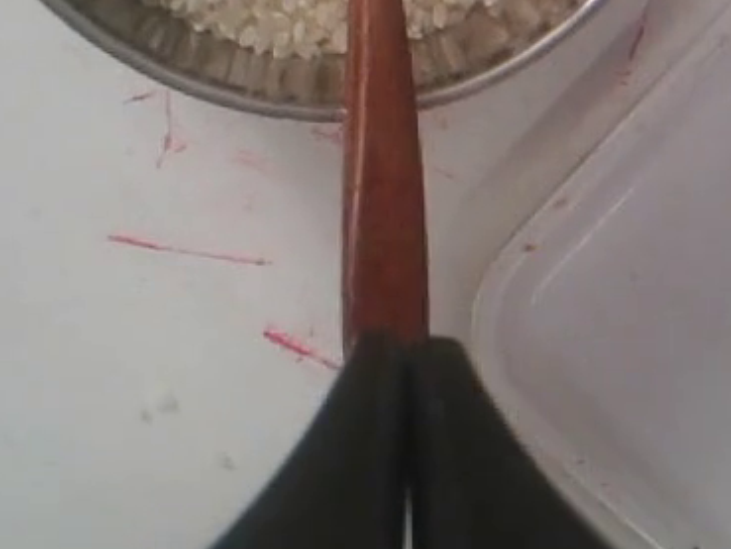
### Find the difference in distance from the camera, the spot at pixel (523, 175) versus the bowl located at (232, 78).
0.069m

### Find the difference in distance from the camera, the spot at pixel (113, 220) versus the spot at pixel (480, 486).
0.147m

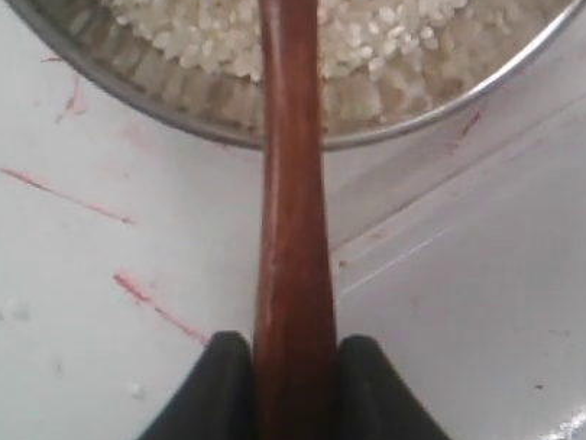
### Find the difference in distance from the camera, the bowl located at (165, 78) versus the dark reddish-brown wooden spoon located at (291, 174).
0.039m

